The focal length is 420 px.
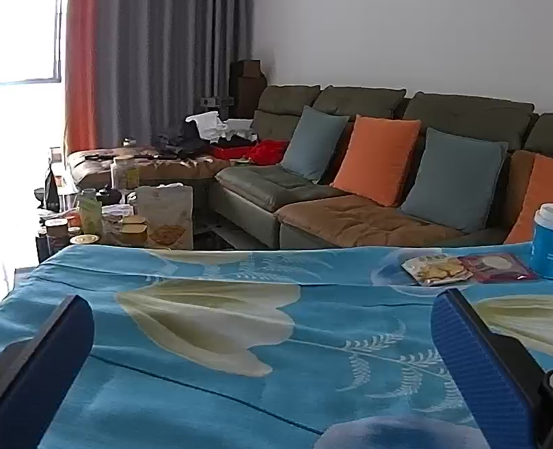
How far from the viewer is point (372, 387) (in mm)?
256

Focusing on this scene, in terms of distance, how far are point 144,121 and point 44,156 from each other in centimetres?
103.5

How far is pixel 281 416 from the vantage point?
23.2cm

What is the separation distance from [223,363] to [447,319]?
207 mm

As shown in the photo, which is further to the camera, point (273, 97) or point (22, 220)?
point (273, 97)

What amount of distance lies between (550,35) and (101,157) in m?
2.60

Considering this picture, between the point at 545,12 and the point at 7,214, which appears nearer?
the point at 545,12

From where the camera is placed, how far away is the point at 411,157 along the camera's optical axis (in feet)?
5.63

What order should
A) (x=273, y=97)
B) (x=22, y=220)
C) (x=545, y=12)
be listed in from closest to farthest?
1. (x=545, y=12)
2. (x=22, y=220)
3. (x=273, y=97)

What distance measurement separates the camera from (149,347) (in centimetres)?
28.1

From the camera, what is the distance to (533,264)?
0.39 m

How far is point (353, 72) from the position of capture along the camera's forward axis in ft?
8.26

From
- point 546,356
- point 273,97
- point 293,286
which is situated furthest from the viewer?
point 273,97

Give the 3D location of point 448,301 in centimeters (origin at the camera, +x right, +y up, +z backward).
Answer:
(4.3, -2.0, -9.9)

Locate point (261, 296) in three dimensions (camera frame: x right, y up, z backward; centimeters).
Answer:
(-1.3, -6.4, -37.0)

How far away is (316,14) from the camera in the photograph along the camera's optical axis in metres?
2.76

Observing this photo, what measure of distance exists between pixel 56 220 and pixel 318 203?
1078 mm

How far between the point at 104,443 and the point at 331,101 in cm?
240.6

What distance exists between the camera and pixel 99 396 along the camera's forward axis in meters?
0.23

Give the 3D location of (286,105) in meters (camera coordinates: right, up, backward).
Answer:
(0.073, 0.806, -2.783)

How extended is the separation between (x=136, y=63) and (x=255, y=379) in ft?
11.52

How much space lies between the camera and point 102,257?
1.398 feet

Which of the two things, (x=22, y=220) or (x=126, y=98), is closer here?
(x=22, y=220)
